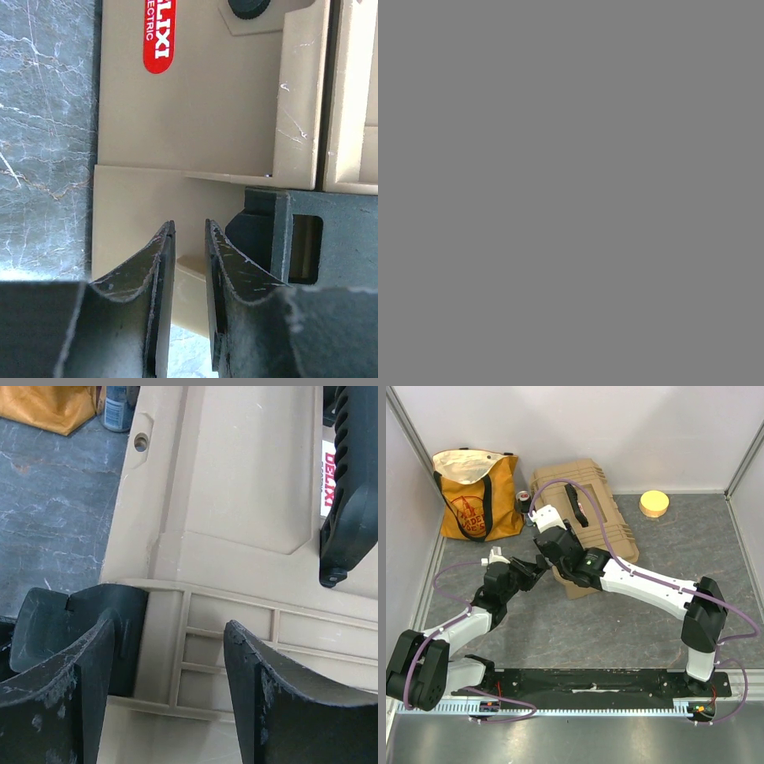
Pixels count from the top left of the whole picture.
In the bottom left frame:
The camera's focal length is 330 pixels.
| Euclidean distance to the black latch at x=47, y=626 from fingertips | 73 mm |
